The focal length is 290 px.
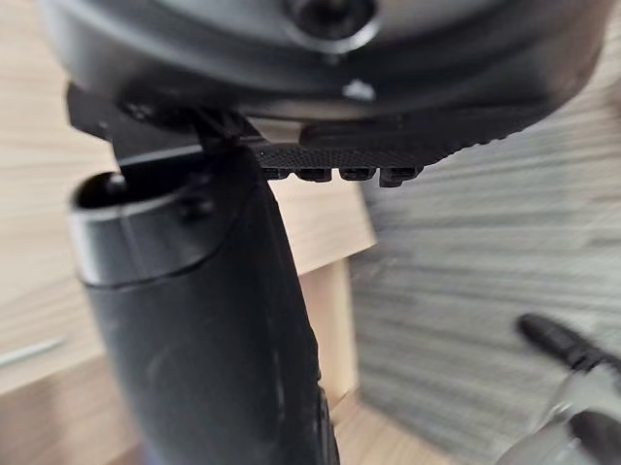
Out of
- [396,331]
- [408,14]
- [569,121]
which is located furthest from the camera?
[396,331]

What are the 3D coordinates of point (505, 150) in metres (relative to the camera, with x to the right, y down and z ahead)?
(0.388, -0.162, 0.580)

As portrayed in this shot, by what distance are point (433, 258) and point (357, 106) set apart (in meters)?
0.75

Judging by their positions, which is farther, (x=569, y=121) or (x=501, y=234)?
(x=501, y=234)

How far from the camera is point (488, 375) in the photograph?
683mm

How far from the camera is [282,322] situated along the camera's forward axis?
62mm

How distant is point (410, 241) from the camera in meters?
0.77

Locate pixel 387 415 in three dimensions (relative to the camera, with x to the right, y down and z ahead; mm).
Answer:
(200, 478, 759)

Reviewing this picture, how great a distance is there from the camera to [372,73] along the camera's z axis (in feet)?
0.15

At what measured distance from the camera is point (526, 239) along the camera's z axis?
0.58 m

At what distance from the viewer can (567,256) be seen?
0.54 m

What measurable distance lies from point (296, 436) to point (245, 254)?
0.04 meters

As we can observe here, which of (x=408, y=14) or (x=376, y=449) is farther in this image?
(x=376, y=449)

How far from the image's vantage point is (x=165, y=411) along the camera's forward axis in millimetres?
54

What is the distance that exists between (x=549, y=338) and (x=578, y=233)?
211mm

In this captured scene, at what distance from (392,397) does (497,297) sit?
40.3 centimetres

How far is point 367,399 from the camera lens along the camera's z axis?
0.81 meters

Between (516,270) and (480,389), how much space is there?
1.048ft

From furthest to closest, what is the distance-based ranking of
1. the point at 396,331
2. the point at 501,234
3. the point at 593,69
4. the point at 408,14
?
the point at 396,331, the point at 501,234, the point at 593,69, the point at 408,14

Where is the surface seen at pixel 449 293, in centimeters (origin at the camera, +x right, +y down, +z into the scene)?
(34.3, 15.2, 71.8)

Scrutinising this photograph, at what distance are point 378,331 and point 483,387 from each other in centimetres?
30.1

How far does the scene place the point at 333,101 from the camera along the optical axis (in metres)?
0.05

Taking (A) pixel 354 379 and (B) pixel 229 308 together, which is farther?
(A) pixel 354 379
